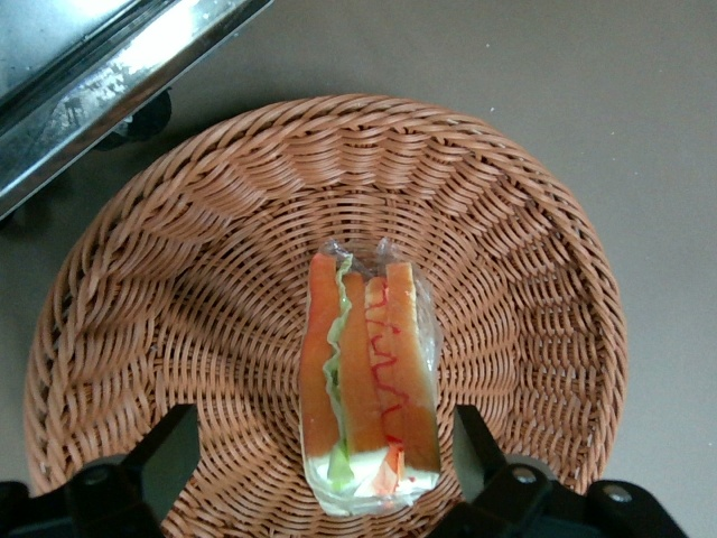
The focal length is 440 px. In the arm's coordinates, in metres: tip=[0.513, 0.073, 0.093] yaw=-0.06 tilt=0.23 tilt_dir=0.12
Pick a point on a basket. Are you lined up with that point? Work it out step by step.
Basket: at (168, 303)
Spot straight below the gripper: (329, 414)
Offset right in the picture: about -0.069 m
Offset up in the picture: about 0.031 m
Picture right, in the arm's axes = (cos(yaw), sin(yaw)) = (cos(-0.06), sin(-0.06)) = (0.998, -0.060)
Picture up, in the arm's axes = (-sin(yaw), cos(yaw)) = (0.060, 0.998)
Move = offset right * picture right + offset up * picture up = -0.069 * (0.998, -0.060) + 0.031 * (0.060, 0.998) = (-0.067, 0.035) m
Goal = tip + move = (0.513, 0.073) + (-0.067, 0.035) = (0.446, 0.108) m
Distance to move = sqrt((-0.067)^2 + 0.035^2) = 0.076 m
Lined up (within 0.02 m)? 0.076 >= 0.02, so no
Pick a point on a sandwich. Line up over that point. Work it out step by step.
Sandwich: at (370, 381)
Spot straight below the gripper: (329, 414)
Offset right in the picture: about 0.014 m
Offset up in the picture: about 0.015 m
Picture right, in the arm's axes = (cos(yaw), sin(yaw)) = (cos(-0.06), sin(-0.06)) = (0.998, -0.060)
Picture up, in the arm's axes = (-sin(yaw), cos(yaw)) = (0.060, 0.998)
Move = offset right * picture right + offset up * picture up = 0.014 * (0.998, -0.060) + 0.015 * (0.060, 0.998) = (0.015, 0.014) m
Goal = tip + move = (0.513, 0.073) + (0.015, 0.014) = (0.528, 0.087) m
Distance to move = sqrt(0.015^2 + 0.014^2) = 0.021 m
Lined up to begin with (within 0.02 m)? 0.021 >= 0.02, so no
